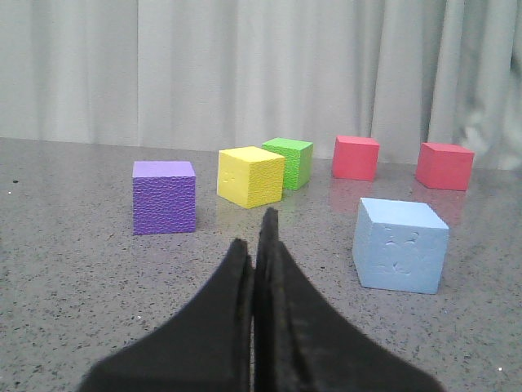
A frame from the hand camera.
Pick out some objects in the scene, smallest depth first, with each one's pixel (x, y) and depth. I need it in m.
- light blue cube: [398, 245], 0.320 m
- purple cube: [164, 201], 0.395 m
- yellow cube: [252, 176], 0.477 m
- green cube: [297, 153], 0.555 m
- red cube: [440, 166], 0.614 m
- red cube: [355, 158], 0.631 m

